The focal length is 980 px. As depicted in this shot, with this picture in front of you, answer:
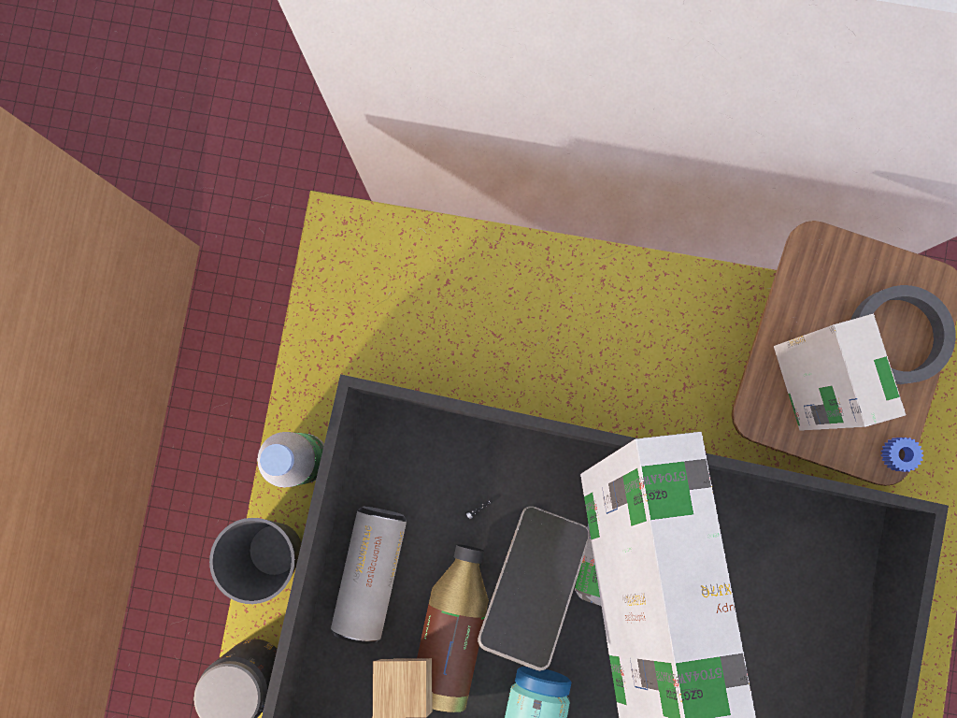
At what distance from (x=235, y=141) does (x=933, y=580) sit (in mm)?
1316

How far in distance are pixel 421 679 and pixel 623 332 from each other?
423 millimetres

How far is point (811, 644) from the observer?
1.043m

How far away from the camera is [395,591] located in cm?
105.1

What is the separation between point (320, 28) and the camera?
3.047 feet

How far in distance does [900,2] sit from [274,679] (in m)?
0.783

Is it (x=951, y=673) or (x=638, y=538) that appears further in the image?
(x=951, y=673)

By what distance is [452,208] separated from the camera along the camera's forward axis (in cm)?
154.8

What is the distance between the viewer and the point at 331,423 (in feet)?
3.122

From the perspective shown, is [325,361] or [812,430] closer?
[812,430]

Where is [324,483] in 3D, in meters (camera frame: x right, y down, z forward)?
(-0.149, 0.121, 0.946)

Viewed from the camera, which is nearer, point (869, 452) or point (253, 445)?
point (869, 452)

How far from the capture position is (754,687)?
1.039 meters

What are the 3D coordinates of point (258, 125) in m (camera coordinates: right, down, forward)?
(-0.389, -0.412, 1.730)

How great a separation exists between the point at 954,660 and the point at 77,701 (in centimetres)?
142.1

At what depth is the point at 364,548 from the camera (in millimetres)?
1005

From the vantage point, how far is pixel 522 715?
3.223 feet
